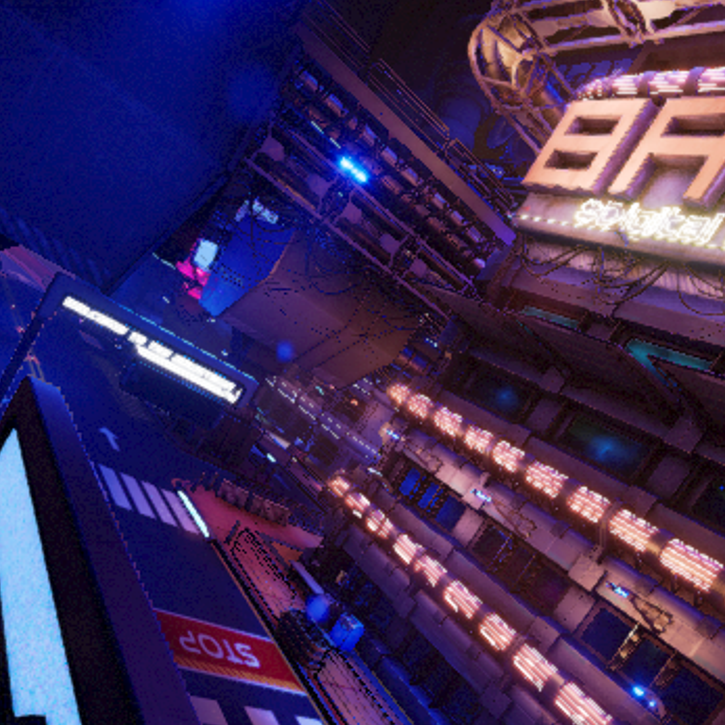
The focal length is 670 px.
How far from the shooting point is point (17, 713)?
2740 mm

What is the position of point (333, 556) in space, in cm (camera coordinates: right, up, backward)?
(-131, -838, -2758)

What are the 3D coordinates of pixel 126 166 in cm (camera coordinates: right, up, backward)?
(-463, 369, -1325)

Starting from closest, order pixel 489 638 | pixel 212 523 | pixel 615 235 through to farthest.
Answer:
1. pixel 489 638
2. pixel 615 235
3. pixel 212 523

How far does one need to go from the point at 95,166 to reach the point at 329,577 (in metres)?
19.5

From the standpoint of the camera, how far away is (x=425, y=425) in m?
26.6

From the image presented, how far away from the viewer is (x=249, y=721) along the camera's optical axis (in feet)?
51.4

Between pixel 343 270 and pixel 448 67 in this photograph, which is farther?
pixel 448 67

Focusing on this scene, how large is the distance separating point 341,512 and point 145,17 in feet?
67.8

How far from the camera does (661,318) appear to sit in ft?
72.6

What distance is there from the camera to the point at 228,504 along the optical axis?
32178 millimetres

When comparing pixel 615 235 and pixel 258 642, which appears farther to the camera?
pixel 615 235

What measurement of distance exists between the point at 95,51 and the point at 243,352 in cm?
2956

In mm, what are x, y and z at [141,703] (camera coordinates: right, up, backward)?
(-761, -1169, -2084)

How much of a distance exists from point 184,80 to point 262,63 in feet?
5.01

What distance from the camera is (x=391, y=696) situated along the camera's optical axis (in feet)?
71.4

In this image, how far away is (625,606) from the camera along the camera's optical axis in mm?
18311

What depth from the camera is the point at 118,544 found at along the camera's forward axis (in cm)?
316

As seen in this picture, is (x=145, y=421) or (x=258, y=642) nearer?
(x=258, y=642)

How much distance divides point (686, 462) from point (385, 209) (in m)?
19.7

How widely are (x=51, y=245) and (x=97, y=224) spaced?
139 cm

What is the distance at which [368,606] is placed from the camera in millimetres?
25165

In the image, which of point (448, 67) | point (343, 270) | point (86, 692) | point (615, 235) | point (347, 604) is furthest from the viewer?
point (448, 67)
